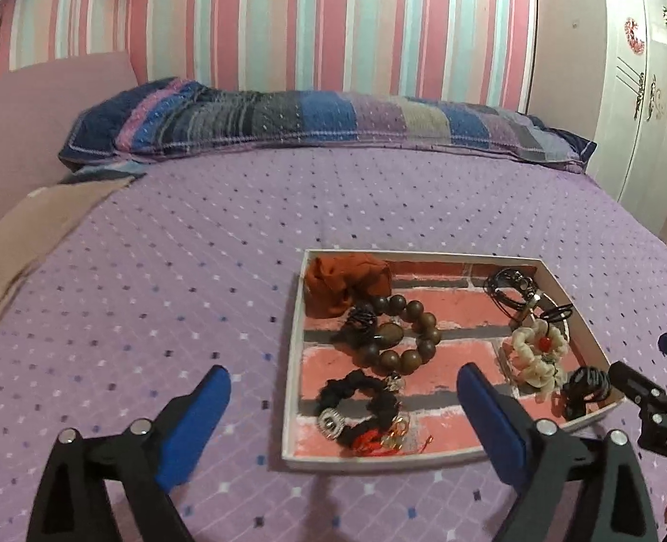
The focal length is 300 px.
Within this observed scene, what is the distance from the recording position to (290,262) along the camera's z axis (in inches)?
15.52

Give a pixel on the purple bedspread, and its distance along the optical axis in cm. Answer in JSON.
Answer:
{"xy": [148, 278], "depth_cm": 35.6}

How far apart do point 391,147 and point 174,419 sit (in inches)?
37.31

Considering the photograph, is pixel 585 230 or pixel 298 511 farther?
pixel 585 230

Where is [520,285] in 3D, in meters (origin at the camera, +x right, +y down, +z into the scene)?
(0.263, 0.019, 0.357)

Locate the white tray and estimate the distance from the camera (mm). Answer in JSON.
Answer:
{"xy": [292, 350], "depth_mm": 239}

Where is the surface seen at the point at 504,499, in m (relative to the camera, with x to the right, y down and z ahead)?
(0.133, 0.179, 0.151)

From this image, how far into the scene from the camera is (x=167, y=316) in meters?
0.305

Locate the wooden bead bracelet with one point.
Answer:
[394,336]

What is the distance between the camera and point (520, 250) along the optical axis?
43.2 centimetres

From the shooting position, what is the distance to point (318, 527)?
0.485 ft

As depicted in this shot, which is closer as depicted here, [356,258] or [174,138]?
[356,258]

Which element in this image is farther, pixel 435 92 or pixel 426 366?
pixel 435 92

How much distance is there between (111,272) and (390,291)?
1.331ft

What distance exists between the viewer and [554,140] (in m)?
1.011

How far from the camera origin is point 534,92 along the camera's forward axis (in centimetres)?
123.3

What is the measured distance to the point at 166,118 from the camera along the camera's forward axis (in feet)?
2.779

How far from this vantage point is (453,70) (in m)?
1.260

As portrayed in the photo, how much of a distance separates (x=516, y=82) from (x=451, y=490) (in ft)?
6.503

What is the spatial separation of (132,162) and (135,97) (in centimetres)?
41.1
